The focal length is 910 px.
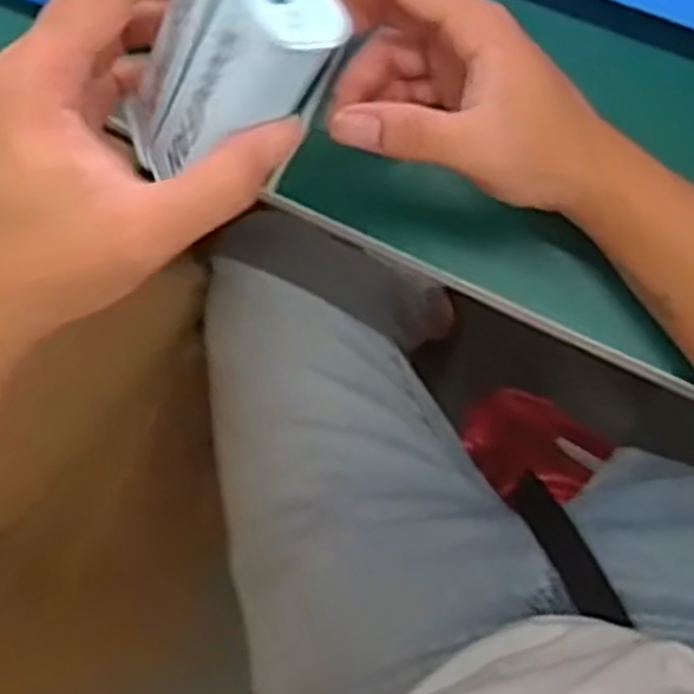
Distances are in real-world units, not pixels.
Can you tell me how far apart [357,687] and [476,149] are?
348mm

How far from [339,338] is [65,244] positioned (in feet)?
1.170

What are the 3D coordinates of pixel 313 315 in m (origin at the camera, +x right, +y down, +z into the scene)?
(-0.021, -0.024, 0.630)

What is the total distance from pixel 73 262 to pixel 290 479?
0.329m

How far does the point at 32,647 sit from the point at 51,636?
0.57 inches

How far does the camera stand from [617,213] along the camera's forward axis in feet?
1.178

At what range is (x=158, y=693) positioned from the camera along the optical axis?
2.732 ft

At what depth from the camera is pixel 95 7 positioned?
279mm

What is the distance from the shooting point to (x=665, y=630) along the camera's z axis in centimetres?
52.6

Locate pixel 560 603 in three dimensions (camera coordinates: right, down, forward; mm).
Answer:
(124, 142, 543)

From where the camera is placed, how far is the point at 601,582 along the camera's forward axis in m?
0.532

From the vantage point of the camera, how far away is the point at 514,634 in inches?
20.26

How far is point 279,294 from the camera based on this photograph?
63.6cm

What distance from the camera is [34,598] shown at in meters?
0.778

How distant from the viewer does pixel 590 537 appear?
0.562 metres

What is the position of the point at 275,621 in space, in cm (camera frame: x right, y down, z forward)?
(-3.9, 15.9, 59.7)
